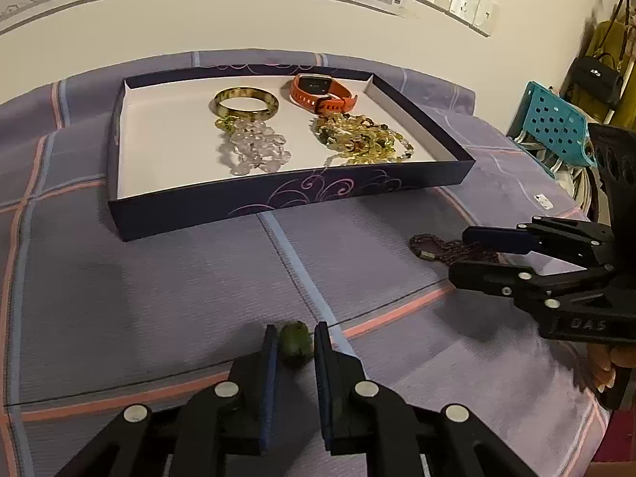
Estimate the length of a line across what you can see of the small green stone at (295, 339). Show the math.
True size: about 2.1 cm
Edges: (295, 321), (297, 369)
Apparent size = sqrt((297 - 295)^2 + (369 - 321)^2) = 48 px
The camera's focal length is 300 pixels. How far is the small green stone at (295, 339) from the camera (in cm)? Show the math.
Distance from the camera = focal length * true size / apparent size = 300 * 2.1 / 48 = 13.1 cm
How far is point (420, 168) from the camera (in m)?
0.207
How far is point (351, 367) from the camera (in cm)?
9.1
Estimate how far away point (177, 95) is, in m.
0.246
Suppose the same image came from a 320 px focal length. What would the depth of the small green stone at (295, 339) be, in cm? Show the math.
Distance from the camera = focal length * true size / apparent size = 320 * 2.1 / 48 = 14.0 cm
